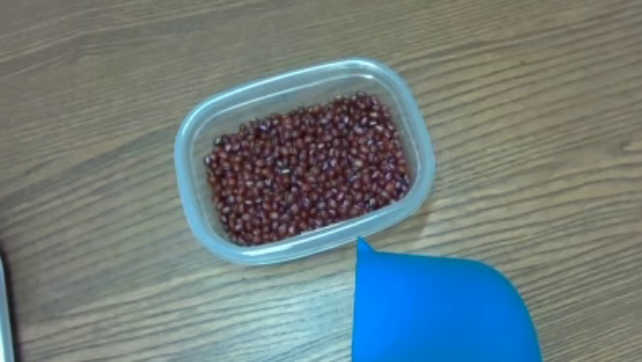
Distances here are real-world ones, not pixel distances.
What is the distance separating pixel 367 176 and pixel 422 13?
175 millimetres

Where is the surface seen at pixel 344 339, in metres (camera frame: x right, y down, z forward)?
(0.017, 0.114, 0.373)

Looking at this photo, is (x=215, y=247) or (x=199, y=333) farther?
(x=199, y=333)

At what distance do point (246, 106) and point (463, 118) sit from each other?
0.566ft

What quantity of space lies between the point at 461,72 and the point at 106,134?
0.949ft

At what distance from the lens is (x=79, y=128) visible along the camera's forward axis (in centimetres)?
43.9

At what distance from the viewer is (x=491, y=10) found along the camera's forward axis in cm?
45.0

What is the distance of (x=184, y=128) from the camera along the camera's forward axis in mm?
351

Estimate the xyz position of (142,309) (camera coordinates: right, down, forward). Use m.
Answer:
(-0.128, 0.093, 0.391)

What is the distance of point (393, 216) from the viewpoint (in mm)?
329

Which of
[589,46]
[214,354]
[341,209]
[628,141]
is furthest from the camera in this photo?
[589,46]

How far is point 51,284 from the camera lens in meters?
0.401

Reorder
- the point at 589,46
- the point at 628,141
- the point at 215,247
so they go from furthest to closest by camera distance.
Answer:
the point at 589,46 > the point at 628,141 > the point at 215,247

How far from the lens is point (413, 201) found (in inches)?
12.91

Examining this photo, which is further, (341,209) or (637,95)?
(637,95)

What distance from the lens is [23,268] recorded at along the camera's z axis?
1.332 ft

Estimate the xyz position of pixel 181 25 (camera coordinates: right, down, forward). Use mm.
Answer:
(-115, -130, 463)

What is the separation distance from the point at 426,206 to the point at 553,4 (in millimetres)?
216

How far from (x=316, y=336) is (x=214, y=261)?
94mm

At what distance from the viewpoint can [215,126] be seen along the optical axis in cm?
36.8

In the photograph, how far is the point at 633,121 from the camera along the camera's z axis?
0.410 metres

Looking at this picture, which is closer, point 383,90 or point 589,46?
point 383,90

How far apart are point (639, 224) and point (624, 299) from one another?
0.060 metres
